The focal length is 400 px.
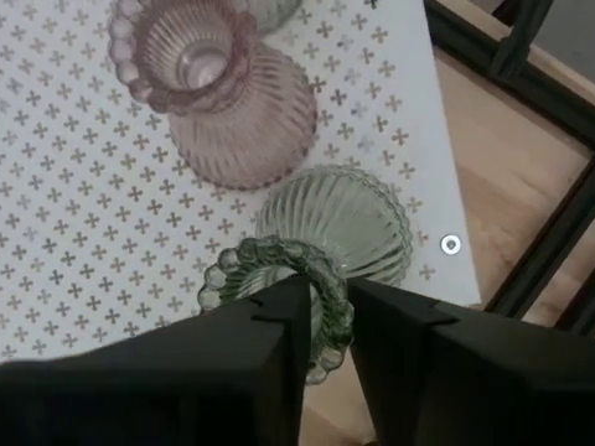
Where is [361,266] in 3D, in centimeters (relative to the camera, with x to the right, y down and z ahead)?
(2.0, 1.4, 13.0)

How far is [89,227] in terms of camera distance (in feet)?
0.634

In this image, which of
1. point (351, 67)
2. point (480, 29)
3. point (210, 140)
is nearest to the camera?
point (210, 140)

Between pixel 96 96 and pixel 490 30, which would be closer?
pixel 96 96

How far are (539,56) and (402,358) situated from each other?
340mm

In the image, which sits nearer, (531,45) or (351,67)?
(351,67)

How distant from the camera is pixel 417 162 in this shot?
18.6 centimetres

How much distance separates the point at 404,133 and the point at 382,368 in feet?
0.424

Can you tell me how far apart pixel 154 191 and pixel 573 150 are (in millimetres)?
329

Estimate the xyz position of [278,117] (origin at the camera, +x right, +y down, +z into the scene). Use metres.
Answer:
(-0.008, -0.041, 0.157)

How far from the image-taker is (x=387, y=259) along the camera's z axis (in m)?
0.134

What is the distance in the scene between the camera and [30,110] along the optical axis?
7.58 inches

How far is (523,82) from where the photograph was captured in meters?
0.314

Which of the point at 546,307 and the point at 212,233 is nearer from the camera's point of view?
the point at 212,233

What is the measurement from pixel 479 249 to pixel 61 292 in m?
0.306

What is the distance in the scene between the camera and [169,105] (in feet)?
0.336

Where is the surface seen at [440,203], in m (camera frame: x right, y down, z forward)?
(0.066, -0.009, 0.186)

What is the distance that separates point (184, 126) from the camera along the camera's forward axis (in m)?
0.164

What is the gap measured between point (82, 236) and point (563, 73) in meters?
0.364

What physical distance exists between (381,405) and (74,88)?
0.637ft

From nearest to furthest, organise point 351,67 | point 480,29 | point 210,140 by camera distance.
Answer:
point 210,140, point 351,67, point 480,29

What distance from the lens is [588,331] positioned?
32.0 cm

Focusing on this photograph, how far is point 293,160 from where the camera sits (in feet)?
0.582
